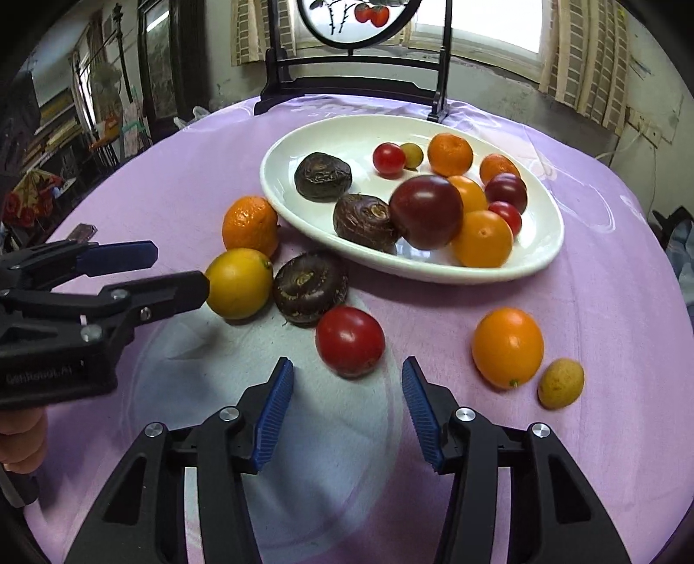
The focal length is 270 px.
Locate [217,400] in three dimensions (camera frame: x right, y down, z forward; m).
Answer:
(-0.066, 0.052, 0.115)

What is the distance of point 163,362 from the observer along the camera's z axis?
0.12m

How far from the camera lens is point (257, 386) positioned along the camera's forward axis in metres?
0.09

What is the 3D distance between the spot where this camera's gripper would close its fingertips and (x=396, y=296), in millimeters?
50

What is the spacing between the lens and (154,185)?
0.832 feet

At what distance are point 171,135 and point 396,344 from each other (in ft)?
5.99

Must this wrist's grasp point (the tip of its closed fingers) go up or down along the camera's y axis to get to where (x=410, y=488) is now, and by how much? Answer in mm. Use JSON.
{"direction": "down", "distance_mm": 46}

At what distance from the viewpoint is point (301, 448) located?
0.338ft

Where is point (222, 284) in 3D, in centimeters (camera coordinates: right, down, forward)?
(-6.2, -0.6, 12.2)

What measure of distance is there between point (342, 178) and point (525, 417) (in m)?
0.19

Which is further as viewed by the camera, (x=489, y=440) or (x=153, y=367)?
(x=153, y=367)

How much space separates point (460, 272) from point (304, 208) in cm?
12.0

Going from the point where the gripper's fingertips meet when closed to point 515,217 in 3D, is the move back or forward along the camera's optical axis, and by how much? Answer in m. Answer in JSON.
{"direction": "forward", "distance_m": 0.031}

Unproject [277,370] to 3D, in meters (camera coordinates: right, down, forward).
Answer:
(-0.030, 0.031, 0.106)

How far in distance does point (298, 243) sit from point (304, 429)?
11.8 cm

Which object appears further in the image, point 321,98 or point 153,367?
point 321,98

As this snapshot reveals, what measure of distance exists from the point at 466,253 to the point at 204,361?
157 millimetres

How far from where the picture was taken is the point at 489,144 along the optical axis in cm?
23.8

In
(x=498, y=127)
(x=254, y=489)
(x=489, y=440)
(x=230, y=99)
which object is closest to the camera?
(x=489, y=440)

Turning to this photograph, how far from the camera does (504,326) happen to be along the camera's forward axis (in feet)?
0.35

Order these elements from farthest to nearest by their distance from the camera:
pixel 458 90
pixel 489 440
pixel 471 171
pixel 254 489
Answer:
pixel 458 90 > pixel 471 171 > pixel 254 489 > pixel 489 440

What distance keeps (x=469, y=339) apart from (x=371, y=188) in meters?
0.14

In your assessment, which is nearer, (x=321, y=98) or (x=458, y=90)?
(x=321, y=98)

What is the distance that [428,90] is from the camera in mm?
339

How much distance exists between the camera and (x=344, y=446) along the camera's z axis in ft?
0.34

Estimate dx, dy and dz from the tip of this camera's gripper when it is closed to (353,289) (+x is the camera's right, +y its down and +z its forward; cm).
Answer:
(0.2, -4.0, 2.6)

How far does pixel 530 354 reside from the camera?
9.7 cm
